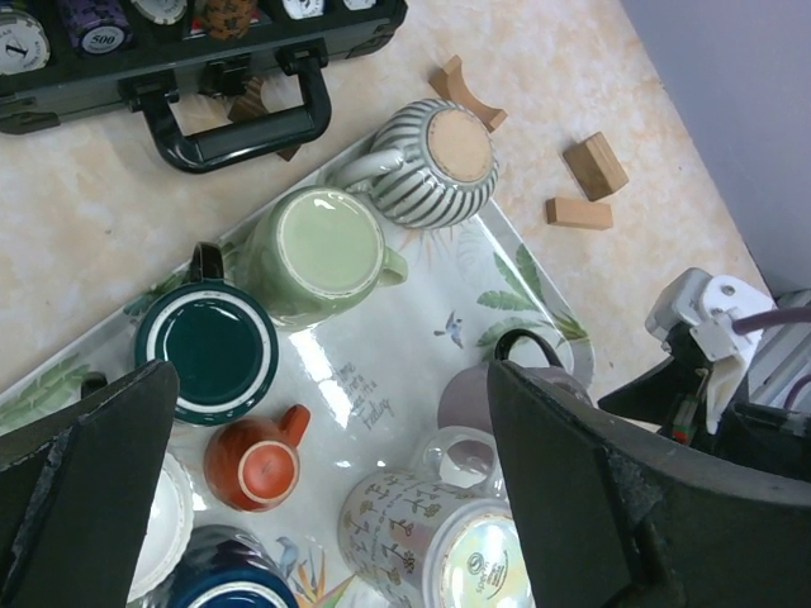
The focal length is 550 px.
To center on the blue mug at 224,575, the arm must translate left.
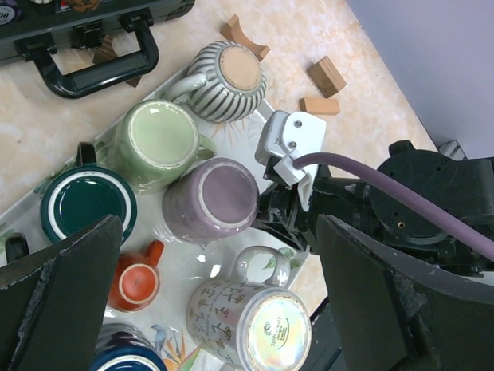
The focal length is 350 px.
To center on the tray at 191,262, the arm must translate left.
